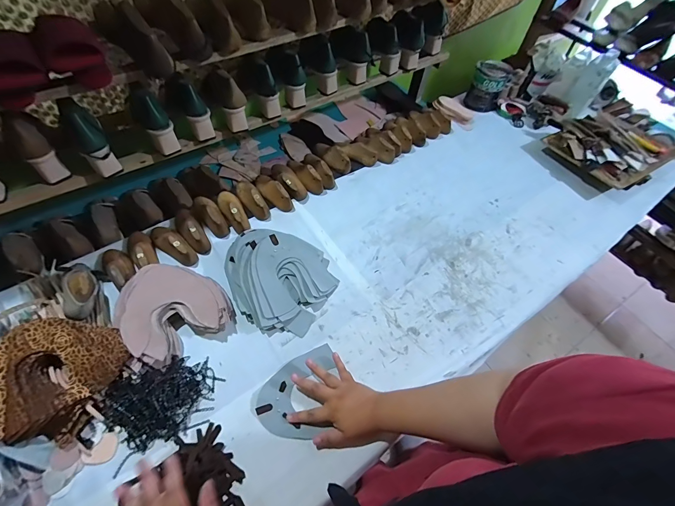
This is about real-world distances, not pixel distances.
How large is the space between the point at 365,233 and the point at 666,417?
2.129 feet

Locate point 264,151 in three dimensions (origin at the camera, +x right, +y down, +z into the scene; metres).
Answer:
(-0.266, -0.371, 1.180)

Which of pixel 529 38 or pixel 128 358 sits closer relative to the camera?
pixel 128 358

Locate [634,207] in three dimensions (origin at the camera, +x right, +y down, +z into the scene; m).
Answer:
(0.959, -0.147, 1.045)

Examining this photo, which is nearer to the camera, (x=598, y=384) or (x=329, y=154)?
(x=598, y=384)

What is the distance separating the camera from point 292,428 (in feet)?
1.88

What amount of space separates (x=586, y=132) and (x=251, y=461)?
124.1 cm

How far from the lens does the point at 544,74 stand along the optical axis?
111.9cm

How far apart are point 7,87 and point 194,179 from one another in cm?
48.0

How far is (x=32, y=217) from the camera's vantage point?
35.98 inches

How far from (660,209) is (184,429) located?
5.421 feet

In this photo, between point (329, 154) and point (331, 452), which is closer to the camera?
point (331, 452)

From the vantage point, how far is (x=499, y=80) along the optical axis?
1059 mm

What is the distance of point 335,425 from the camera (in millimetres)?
550

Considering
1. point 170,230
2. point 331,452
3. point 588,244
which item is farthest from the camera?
point 588,244

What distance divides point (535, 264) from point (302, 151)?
0.82 metres

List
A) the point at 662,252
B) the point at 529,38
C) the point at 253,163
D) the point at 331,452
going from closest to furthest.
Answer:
the point at 331,452, the point at 253,163, the point at 662,252, the point at 529,38

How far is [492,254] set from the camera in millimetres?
815

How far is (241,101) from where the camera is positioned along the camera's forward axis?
0.79 metres

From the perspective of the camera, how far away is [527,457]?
27.5 centimetres

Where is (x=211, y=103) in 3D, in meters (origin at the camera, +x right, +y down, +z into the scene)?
(-0.329, -0.391, 0.850)

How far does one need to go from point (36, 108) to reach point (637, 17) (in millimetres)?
2025

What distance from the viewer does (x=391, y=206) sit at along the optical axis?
88.5cm
